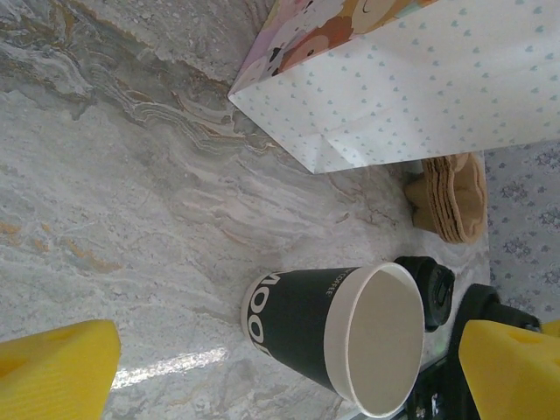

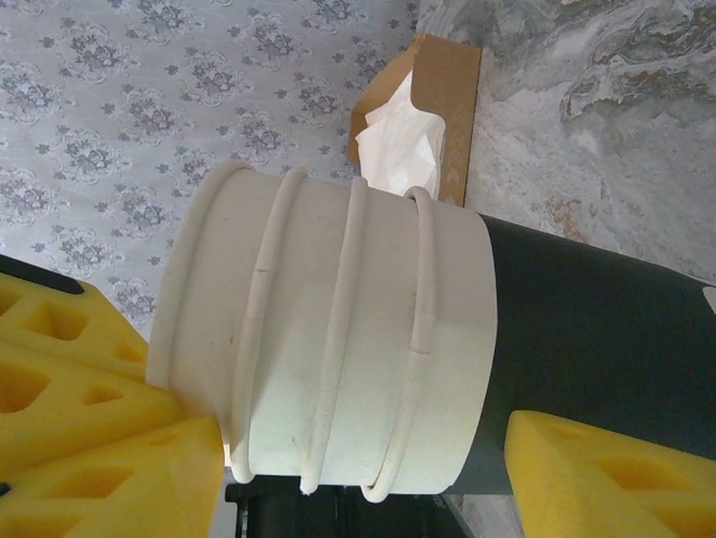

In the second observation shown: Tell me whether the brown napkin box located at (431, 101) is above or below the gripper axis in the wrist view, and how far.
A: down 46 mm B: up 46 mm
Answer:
B
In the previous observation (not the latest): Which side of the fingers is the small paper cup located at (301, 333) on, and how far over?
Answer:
right 8 mm
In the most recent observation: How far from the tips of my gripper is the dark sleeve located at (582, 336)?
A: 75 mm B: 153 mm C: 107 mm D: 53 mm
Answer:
D
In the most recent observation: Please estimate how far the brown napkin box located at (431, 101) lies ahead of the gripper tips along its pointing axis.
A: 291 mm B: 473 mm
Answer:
A
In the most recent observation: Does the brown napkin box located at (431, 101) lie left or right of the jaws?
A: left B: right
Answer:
B
